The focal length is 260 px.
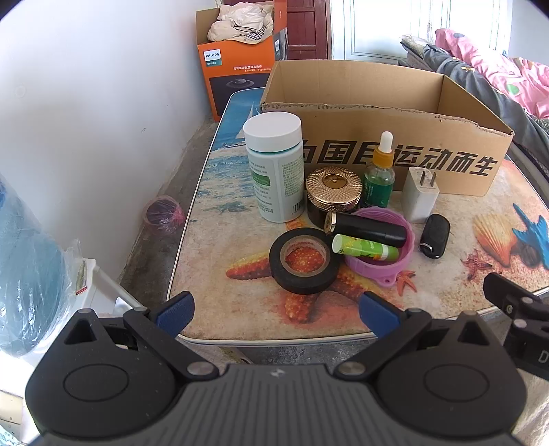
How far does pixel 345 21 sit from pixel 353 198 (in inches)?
81.76

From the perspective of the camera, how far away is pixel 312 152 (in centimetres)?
26.6

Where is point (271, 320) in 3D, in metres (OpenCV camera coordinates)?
(-0.004, 0.075, 0.213)

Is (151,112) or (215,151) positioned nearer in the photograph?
(215,151)

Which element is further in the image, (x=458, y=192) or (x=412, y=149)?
(x=458, y=192)

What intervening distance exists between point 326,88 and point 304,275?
1.131 feet

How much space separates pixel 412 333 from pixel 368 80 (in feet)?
1.44

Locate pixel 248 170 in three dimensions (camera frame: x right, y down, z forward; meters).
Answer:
(-0.039, -0.089, 0.349)

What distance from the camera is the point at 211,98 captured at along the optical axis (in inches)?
53.48

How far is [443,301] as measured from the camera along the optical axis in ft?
0.66

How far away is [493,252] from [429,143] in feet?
0.50

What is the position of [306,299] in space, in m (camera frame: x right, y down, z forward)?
(0.027, 0.058, 0.222)

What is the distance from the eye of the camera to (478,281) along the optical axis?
8.13 inches

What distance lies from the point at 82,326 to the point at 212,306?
0.521ft

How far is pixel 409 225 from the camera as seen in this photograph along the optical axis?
0.741ft

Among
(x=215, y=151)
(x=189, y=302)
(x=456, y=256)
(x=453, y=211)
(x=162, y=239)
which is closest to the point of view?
(x=189, y=302)

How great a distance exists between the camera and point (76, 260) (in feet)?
1.27

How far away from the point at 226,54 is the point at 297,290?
1379 mm

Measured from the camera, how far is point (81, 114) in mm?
568

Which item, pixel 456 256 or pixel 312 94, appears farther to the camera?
pixel 312 94

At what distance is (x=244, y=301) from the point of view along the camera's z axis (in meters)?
0.23

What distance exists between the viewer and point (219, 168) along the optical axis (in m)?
0.36

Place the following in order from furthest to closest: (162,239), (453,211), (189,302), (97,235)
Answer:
(162,239)
(97,235)
(453,211)
(189,302)
